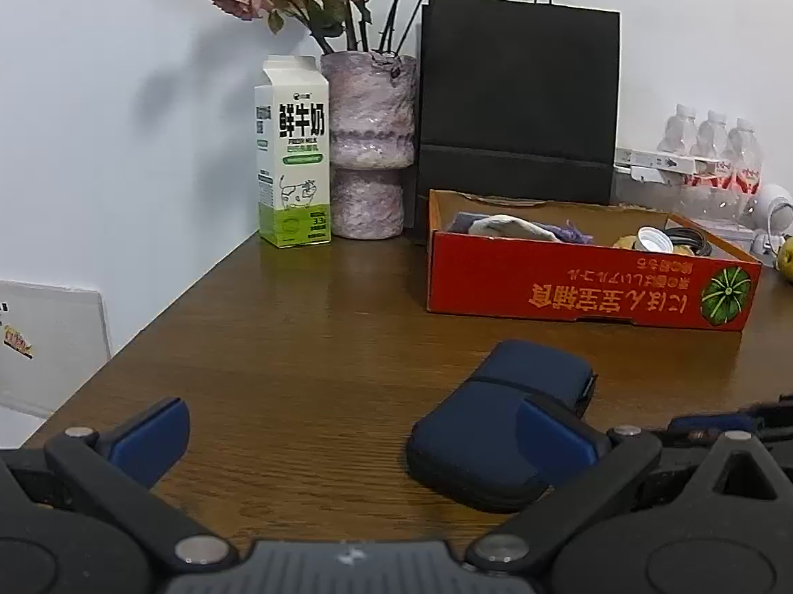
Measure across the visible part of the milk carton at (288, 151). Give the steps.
True size ~ 8.6 cm
Opposite edges: (257, 152), (328, 150)
Size in pixels = sqrt((328 - 257)**2 + (152 - 150)**2) = 71 px
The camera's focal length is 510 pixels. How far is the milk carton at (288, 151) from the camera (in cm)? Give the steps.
Depth = focal length * true size / size in pixels = 510 * 8.6 / 71 = 61.8 cm
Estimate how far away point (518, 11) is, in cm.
55.5
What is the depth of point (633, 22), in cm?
61.9
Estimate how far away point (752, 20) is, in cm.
57.1
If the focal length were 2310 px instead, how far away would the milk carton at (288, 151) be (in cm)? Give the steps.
Depth = focal length * true size / size in pixels = 2310 * 8.6 / 71 = 279.8 cm
